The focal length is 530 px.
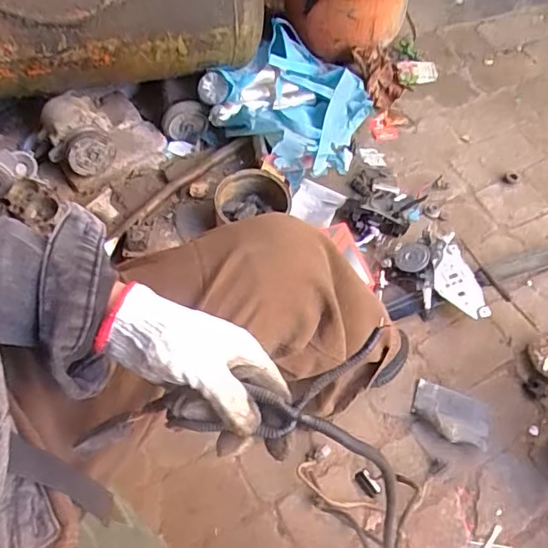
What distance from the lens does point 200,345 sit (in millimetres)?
391

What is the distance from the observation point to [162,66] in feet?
3.408

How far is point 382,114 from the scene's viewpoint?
4.174ft

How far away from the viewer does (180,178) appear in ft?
3.761

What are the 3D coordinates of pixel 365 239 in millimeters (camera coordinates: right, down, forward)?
(193, -72, 1120)

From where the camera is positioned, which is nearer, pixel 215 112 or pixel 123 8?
pixel 123 8

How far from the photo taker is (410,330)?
1.044m

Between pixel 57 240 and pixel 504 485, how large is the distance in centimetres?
83.6

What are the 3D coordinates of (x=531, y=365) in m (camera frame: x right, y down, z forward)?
(0.487, 0.173, 1.003)

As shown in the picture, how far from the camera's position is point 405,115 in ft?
4.241

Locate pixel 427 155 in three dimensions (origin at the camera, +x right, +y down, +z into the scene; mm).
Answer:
(362, -278, 1246)

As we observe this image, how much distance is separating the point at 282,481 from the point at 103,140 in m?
0.719

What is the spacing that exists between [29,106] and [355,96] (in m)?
0.748

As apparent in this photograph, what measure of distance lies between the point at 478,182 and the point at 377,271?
0.369 metres

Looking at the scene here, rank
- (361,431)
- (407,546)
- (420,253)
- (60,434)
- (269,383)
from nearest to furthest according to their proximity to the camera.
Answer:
(269,383) < (60,434) < (407,546) < (361,431) < (420,253)

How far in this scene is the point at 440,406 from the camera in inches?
37.61

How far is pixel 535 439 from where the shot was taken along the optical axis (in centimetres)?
95.0

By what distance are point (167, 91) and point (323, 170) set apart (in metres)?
0.377

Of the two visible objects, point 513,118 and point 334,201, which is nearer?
point 334,201

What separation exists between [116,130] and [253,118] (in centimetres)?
31.0

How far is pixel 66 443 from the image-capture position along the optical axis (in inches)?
19.16

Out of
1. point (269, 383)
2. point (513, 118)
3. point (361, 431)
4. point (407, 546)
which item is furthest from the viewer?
point (513, 118)

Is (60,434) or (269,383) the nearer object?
(269,383)
